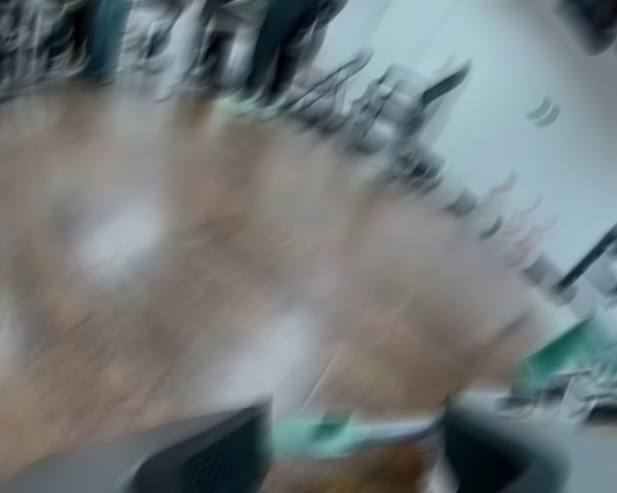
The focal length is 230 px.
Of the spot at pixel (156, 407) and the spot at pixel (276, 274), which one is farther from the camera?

The spot at pixel (276, 274).

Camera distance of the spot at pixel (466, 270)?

73.3 cm.

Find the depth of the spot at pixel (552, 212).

155.4 cm.

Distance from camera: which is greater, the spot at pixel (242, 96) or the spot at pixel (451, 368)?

The spot at pixel (242, 96).

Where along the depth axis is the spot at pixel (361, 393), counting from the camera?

24.8 cm.

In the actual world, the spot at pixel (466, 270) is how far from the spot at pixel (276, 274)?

73.3 cm.

